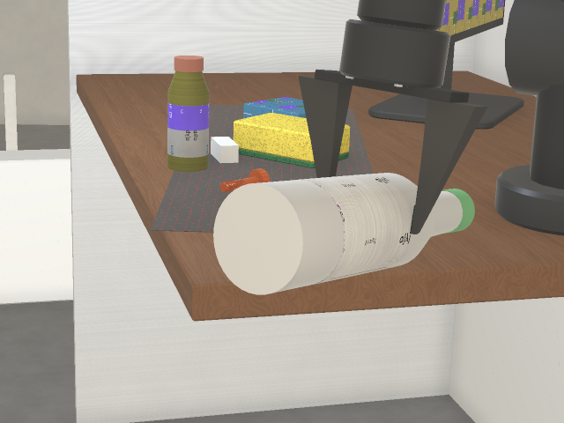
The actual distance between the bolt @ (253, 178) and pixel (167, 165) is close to 13.7 cm.
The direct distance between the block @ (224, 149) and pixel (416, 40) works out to 57.1 cm.
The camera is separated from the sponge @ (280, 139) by 120.6 cm.
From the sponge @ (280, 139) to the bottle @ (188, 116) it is 11.5 cm.
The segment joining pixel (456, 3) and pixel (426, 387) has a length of 83.2 cm.
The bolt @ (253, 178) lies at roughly 107.3 cm from the camera.
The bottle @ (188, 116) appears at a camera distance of 114.4 cm.
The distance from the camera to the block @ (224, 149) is 119.8 cm.
